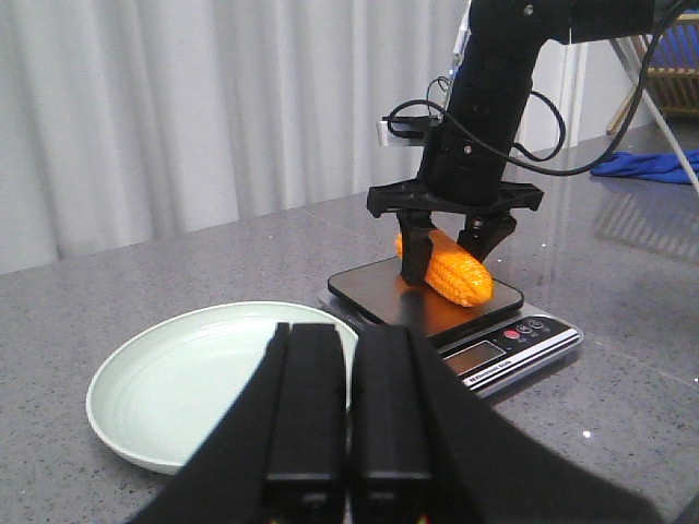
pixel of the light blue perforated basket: no light blue perforated basket in this image
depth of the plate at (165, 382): 0.422 m
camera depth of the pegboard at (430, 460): not visible
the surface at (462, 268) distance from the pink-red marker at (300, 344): no pink-red marker in this image
